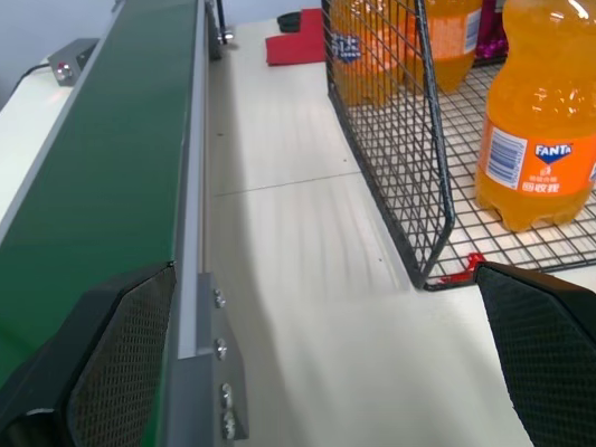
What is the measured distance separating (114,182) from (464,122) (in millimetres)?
279

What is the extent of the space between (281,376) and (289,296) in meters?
0.050

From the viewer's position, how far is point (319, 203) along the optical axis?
0.309 meters

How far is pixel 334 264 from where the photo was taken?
0.866 feet

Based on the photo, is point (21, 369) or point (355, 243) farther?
point (355, 243)

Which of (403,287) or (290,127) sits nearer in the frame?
(403,287)

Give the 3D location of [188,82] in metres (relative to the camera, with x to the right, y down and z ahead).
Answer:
(-0.080, -0.104, 0.324)

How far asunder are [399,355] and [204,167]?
0.143 metres

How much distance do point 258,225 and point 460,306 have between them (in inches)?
5.35

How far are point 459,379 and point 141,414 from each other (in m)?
0.165

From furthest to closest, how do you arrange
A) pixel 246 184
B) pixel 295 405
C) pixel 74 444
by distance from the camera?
pixel 246 184, pixel 295 405, pixel 74 444

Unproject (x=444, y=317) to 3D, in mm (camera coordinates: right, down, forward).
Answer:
(75, 49, 227)

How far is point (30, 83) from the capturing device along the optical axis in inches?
22.03

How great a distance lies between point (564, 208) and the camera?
256 mm

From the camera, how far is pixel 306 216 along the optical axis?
0.985 feet

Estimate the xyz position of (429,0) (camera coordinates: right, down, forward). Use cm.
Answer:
(10.4, -17.6, 35.5)

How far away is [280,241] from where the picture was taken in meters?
0.283

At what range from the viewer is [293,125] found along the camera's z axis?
0.392 metres

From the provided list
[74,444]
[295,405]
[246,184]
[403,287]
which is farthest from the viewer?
[246,184]

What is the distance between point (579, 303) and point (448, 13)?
0.345 meters

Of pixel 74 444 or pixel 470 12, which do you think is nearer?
pixel 74 444

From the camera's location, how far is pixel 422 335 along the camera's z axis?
0.724ft

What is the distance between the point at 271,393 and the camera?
20.3cm
